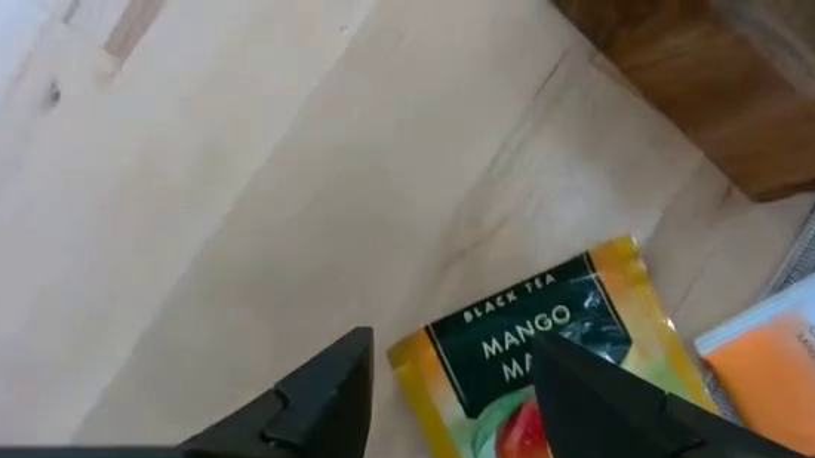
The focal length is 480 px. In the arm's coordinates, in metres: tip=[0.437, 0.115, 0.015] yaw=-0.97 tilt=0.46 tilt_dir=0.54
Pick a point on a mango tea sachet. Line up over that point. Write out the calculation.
Mango tea sachet: at (485, 377)
Spot straight below the gripper: (463, 354)
Error right in the picture ≈ 0.005 m
Error up in the picture ≈ -0.005 m
Picture right, in the arm's axes = (cos(yaw), sin(yaw)) = (cos(-0.97), sin(-0.97)) = (0.565, -0.825)
Picture up, in the arm's axes = (-sin(yaw), cos(yaw)) = (0.825, 0.565)
Move = error right × picture right + error up × picture up = 0.005 × (0.565, -0.825) + (-0.005) × (0.825, 0.565) = (-0.001, -0.007) m
Goal = tip + move = (0.437, 0.115) + (-0.001, -0.007) = (0.436, 0.108) m
Distance to move = √((-0.001)² + (-0.007)²) = 0.007 m
Lined up already (within 0.02 m)? 0.007 < 0.02, so yes
